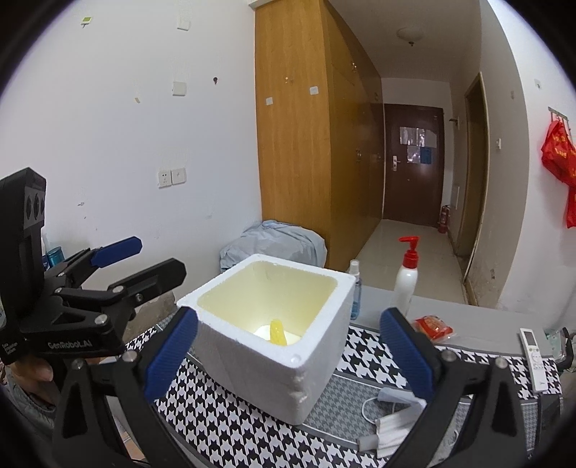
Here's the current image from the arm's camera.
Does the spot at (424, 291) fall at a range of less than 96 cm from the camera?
no

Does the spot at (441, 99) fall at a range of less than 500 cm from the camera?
yes

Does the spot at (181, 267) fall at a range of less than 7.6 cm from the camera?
no

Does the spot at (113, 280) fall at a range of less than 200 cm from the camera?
yes

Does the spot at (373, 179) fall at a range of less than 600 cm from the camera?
yes

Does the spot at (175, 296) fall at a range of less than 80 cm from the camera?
no

